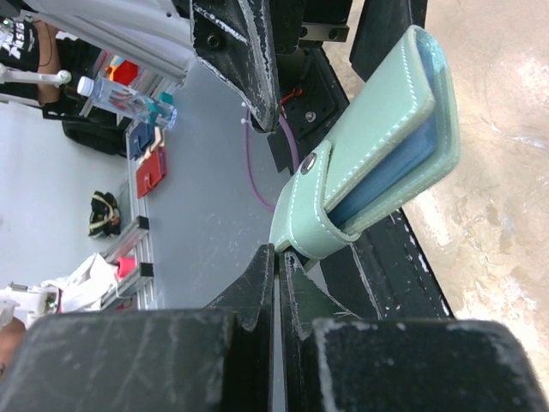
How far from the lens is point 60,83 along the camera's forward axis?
1.330 metres

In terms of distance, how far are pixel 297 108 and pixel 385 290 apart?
26.0 centimetres

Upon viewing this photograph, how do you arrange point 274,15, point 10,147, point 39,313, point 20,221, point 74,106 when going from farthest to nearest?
point 10,147
point 20,221
point 74,106
point 39,313
point 274,15

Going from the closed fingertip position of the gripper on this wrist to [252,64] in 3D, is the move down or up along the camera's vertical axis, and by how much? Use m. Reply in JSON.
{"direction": "up", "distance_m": 0.077}

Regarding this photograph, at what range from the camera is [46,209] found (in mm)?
2270

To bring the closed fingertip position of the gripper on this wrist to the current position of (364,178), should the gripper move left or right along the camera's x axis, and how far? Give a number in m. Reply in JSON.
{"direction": "right", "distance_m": 0.028}

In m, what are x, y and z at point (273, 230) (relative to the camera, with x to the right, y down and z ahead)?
(-0.004, 0.009, 0.150)

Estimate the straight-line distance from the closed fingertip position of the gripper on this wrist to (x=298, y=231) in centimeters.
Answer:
3.0

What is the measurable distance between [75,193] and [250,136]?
7.948 ft

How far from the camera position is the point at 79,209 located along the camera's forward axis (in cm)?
242.3

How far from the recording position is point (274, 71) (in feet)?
0.426

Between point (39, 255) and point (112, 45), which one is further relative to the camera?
point (39, 255)

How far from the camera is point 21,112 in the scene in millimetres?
2432

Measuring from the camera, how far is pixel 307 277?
0.341 feet

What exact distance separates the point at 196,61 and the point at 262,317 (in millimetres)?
726

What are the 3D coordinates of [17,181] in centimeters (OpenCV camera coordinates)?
(-175.4, -19.7, 221.7)

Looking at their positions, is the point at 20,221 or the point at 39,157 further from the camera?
the point at 39,157

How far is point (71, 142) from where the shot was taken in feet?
8.528

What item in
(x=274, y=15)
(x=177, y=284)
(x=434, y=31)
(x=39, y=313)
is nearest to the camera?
(x=274, y=15)

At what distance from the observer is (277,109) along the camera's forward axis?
0.431 feet

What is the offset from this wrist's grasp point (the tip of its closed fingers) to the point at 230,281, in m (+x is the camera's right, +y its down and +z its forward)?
(-0.074, 0.087, 0.352)

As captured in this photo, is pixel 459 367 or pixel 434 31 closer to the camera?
pixel 459 367

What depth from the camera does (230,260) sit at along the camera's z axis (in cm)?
51.1

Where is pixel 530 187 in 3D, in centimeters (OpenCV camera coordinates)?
(19.8, -1.9, 26.5)

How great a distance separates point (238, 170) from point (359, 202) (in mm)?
436

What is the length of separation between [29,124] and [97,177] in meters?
0.577

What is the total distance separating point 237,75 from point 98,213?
2.596 metres
